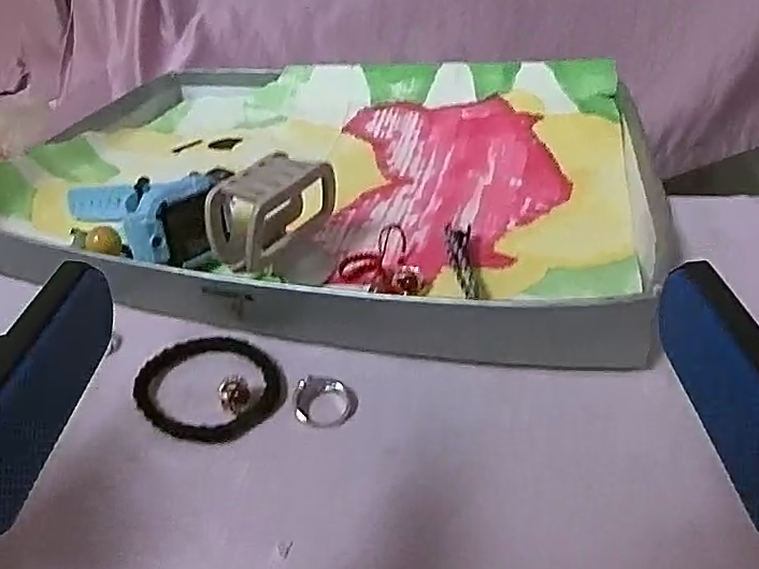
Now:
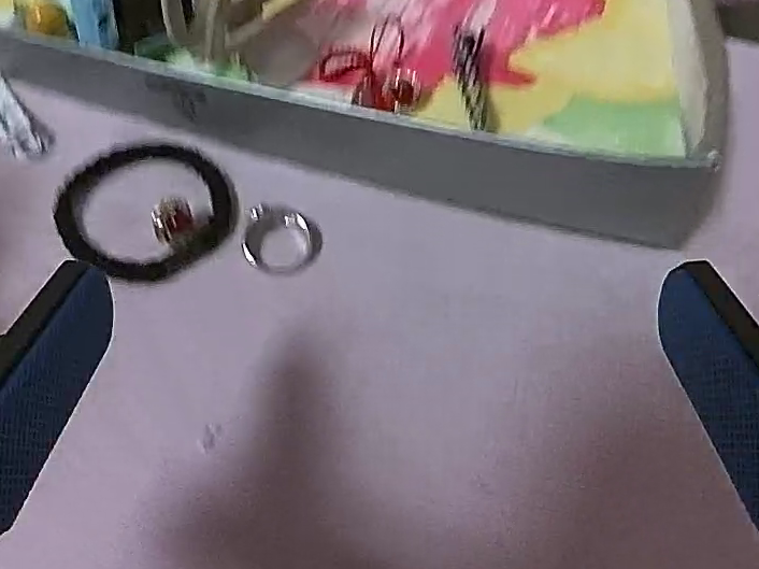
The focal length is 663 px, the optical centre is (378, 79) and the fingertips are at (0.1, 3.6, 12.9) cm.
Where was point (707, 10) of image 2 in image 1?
[653, 177]
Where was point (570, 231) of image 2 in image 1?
[555, 369]
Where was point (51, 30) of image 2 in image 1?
[107, 250]
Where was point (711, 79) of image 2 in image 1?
[659, 231]
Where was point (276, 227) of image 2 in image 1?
[319, 393]
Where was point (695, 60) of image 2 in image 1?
[647, 220]
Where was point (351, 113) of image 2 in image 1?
[369, 297]
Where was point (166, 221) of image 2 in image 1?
[229, 395]
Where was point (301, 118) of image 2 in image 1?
[330, 305]
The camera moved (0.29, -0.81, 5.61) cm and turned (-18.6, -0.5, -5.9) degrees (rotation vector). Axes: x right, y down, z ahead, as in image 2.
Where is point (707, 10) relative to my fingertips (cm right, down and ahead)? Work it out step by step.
In image 1: (653, 177)
Lens distortion: too large to triangulate
Estimated depth ≈ 23.7 cm
Right of the camera ≈ 13.0 cm
Down from the camera ≈ -2.7 cm
Offset = (right, down, depth) - fingertips = (13.0, -2.7, 23.7) - (0.1, 3.6, 12.9) = (12.9, -6.3, 10.8) cm
Is that point where the fingertips would close? no
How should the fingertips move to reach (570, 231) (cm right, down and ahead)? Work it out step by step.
In image 1: (555, 369)
Lens distortion: too large to triangulate
Estimated depth ≈ 19.2 cm
Right of the camera ≈ 5.8 cm
Down from the camera ≈ 4.6 cm
Offset = (right, down, depth) - fingertips = (5.8, 4.6, 19.2) - (0.1, 3.6, 12.9) = (5.7, 1.0, 6.3) cm
Is that point where the fingertips would close? no
